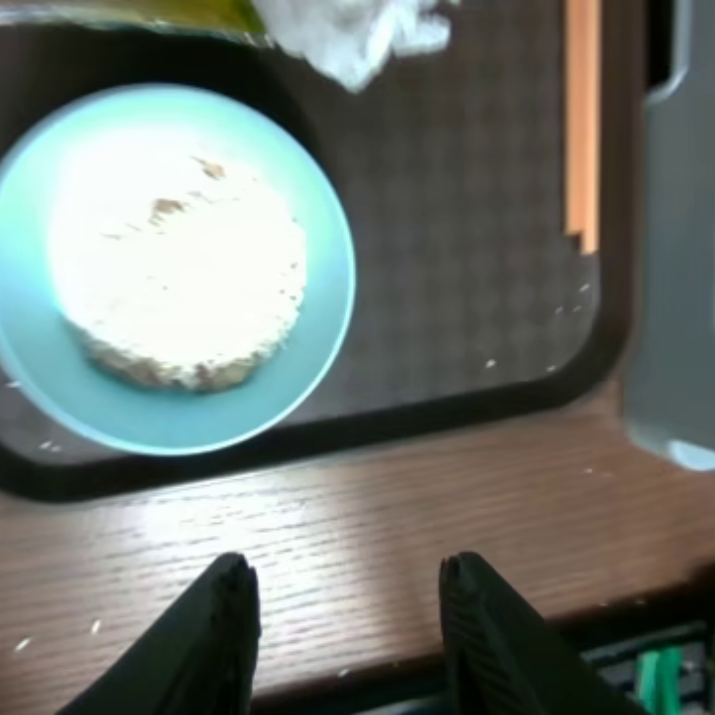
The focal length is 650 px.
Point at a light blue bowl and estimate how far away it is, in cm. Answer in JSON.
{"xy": [142, 420], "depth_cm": 23.3}
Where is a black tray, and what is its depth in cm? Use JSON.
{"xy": [489, 326], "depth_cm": 29.0}
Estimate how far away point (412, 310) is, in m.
0.280
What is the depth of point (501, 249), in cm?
28.3
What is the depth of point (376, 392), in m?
0.285
